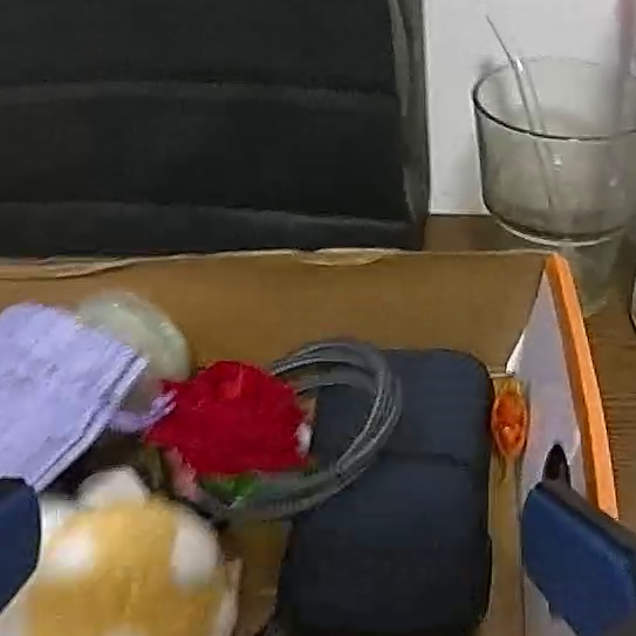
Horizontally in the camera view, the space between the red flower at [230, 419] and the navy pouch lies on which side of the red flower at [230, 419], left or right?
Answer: Right
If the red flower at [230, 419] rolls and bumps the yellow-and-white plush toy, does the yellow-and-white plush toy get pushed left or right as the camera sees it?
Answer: Left
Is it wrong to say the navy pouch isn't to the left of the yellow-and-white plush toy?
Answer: No
